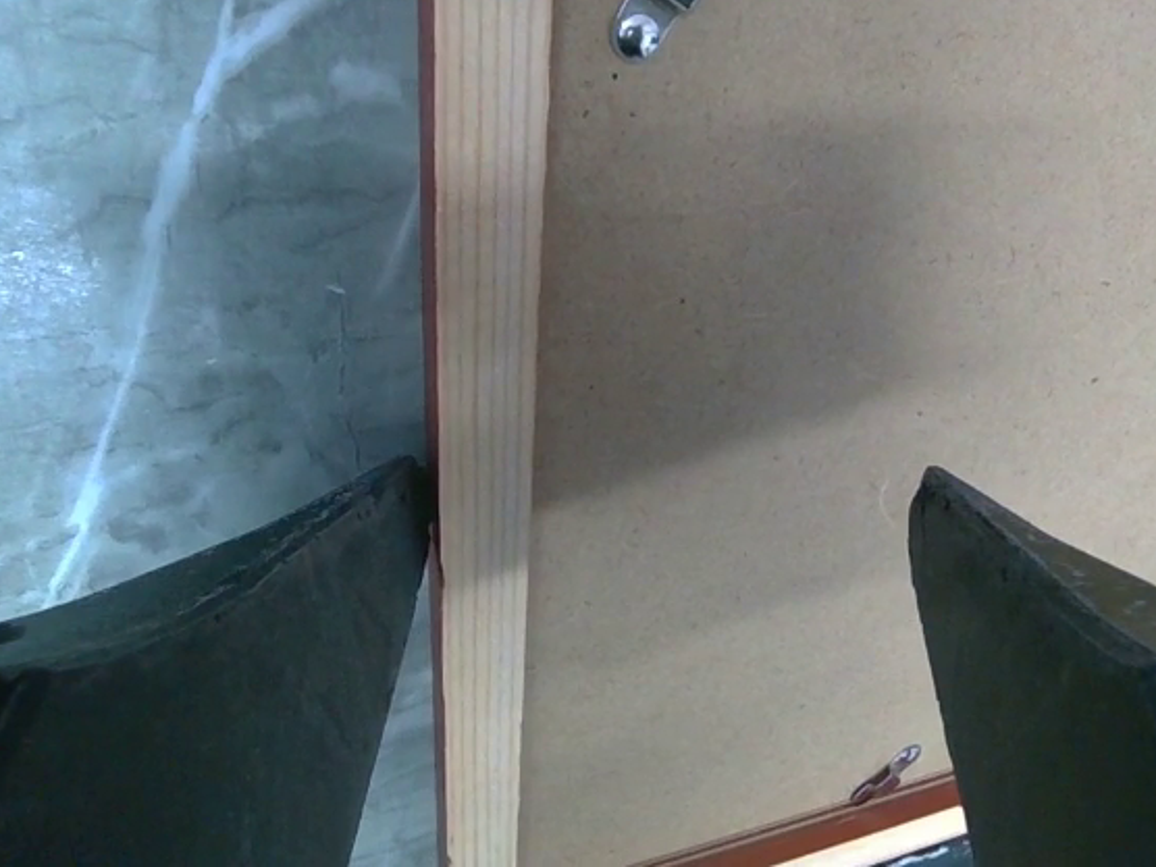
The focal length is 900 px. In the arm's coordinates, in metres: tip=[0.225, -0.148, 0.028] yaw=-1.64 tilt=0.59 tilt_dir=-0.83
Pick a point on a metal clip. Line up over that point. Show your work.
Metal clip: pixel (882, 778)
Going straight down, the gripper lands at: (630, 425)
Error right in the picture ≈ 0.072 m
Error up in the picture ≈ -0.133 m
Picture right, in the arm's axes = (cos(yaw), sin(yaw)) = (cos(-1.64), sin(-1.64)) = (-0.069, -0.998)
Picture up, in the arm's axes = (-sin(yaw), cos(yaw)) = (0.998, -0.069)
Move = error right * picture right + error up * picture up = 0.072 * (-0.069, -0.998) + (-0.133) * (0.998, -0.069) = (-0.138, -0.063) m
Target = tip + move = (0.225, -0.148) + (-0.138, -0.063) = (0.087, -0.211) m
Distance to move = sqrt((-0.138)^2 + (-0.063)^2) = 0.152 m
Lined up already (within 0.02 m)? 0.152 >= 0.02, so no
